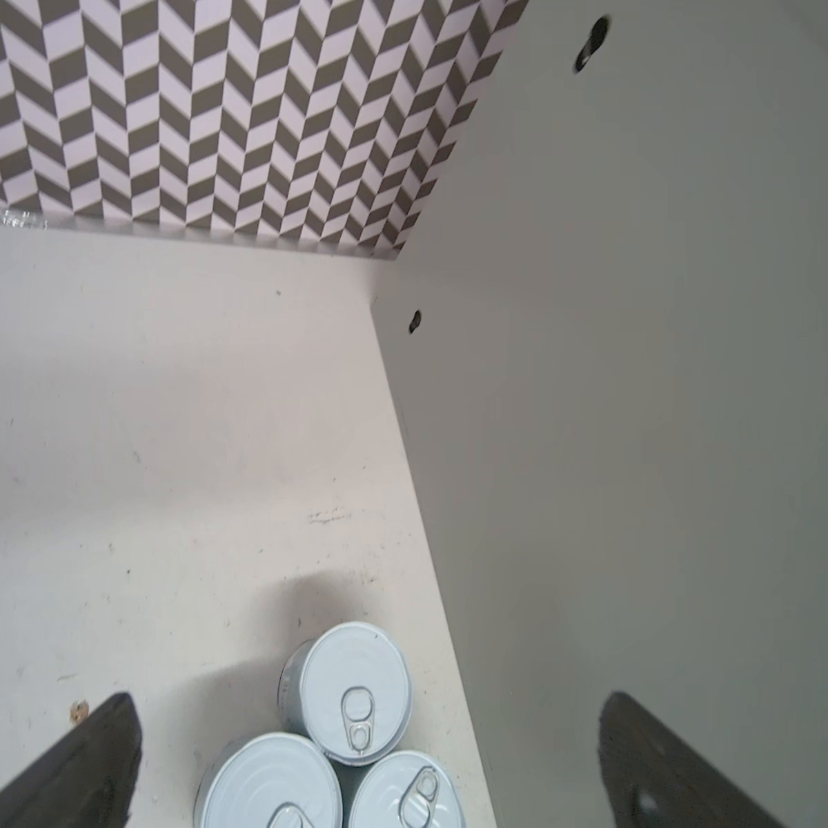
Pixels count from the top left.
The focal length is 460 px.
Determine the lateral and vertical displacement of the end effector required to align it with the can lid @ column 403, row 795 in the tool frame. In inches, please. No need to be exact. right 1 and down 8
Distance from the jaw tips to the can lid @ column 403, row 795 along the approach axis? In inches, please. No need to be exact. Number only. 4
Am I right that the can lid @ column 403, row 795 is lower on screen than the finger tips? yes
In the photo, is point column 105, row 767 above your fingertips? no
